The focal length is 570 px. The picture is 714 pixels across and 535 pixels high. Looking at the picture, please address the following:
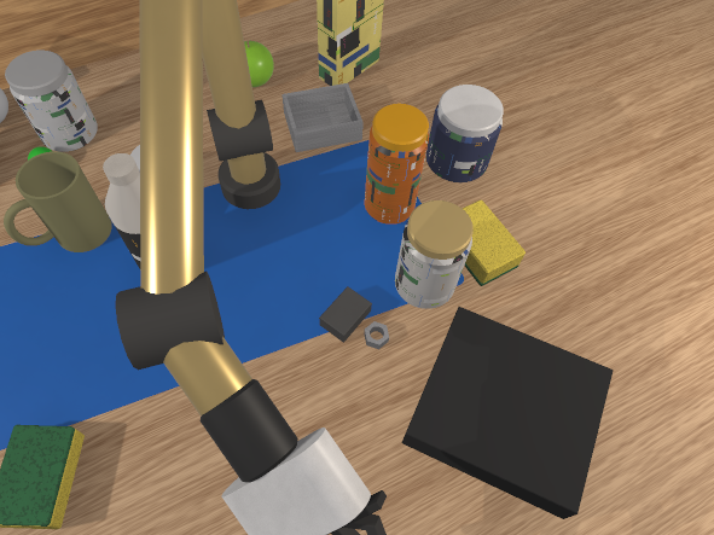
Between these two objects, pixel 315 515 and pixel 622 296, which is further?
pixel 622 296

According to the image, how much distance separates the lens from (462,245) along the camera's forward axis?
0.58m

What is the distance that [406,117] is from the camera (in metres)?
0.63

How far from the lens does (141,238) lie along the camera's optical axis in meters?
0.41

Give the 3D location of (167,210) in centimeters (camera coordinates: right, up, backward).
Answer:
(-13.5, 4.0, -40.4)

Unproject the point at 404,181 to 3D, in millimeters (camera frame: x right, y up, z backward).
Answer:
(54, 99, -660)

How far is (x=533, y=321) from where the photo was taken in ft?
2.21

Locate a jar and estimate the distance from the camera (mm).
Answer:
(395, 162), 630 mm

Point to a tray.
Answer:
(323, 114)

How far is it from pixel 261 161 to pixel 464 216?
265 mm

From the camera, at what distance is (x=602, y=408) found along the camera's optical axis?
0.58 meters

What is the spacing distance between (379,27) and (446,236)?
0.41m

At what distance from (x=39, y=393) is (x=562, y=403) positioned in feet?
1.81

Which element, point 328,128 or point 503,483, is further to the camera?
point 328,128

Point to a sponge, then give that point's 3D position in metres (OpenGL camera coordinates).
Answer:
[35,477], at (-0.305, -0.199, -0.536)

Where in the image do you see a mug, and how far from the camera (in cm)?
[62,210], 63.1 cm

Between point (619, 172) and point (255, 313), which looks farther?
point (619, 172)

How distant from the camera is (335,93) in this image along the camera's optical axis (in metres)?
0.82

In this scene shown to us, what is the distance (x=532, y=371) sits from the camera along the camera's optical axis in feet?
1.97

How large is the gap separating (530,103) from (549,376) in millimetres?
448

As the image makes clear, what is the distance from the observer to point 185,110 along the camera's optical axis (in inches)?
16.24
